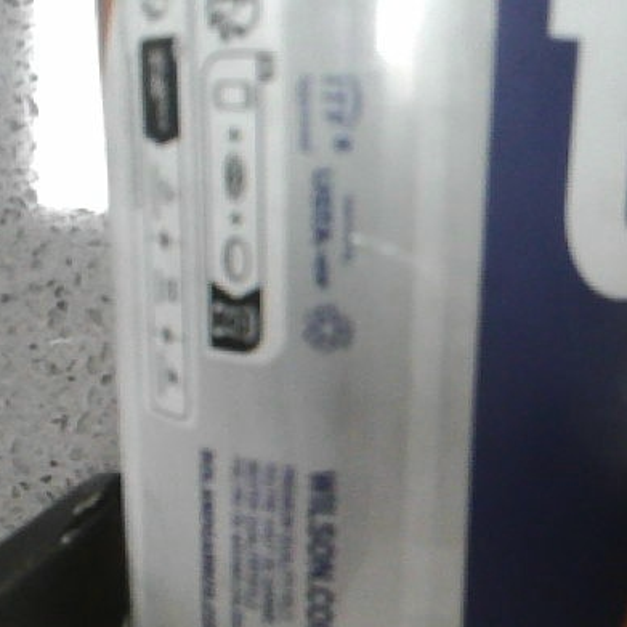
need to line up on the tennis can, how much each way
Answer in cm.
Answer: 0.2 cm left; 4.2 cm up
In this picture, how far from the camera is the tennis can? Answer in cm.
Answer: approximately 7.2 cm
